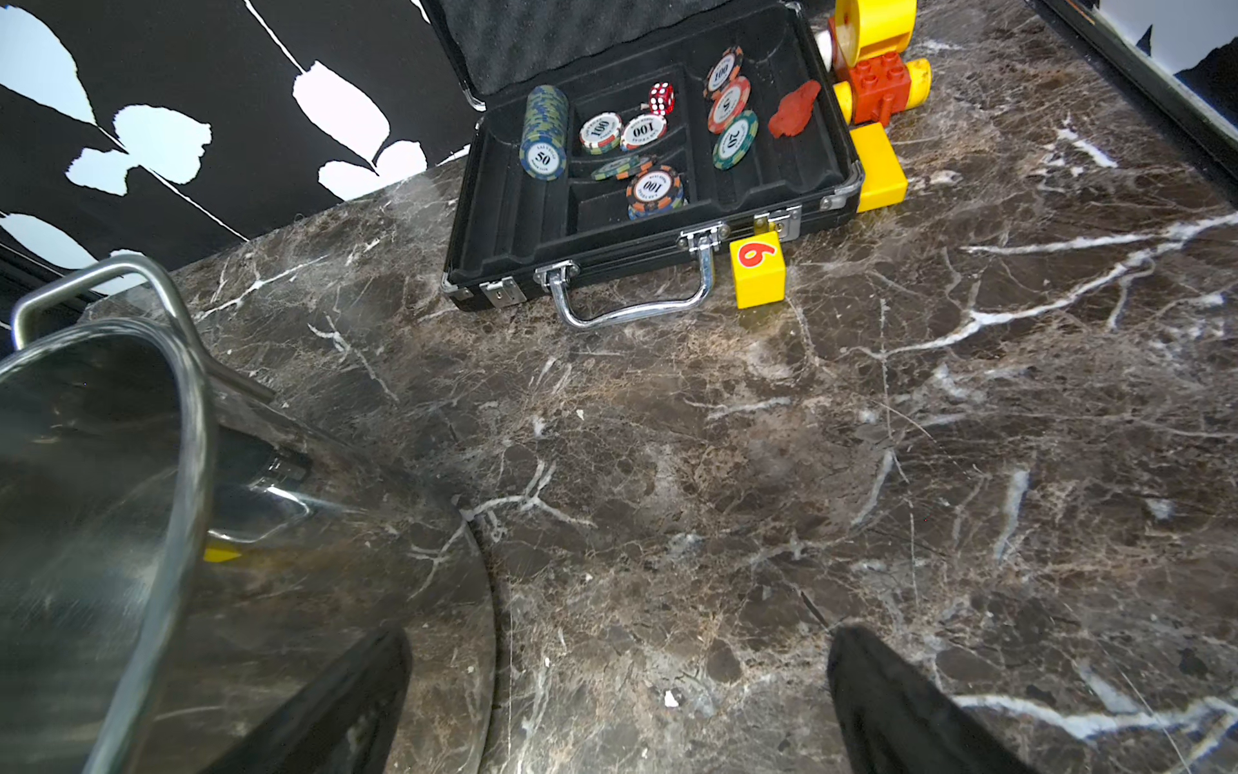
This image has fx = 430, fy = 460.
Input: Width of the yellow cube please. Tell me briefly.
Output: 28 mm
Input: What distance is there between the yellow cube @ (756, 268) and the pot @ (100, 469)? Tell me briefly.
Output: Around 355 mm.
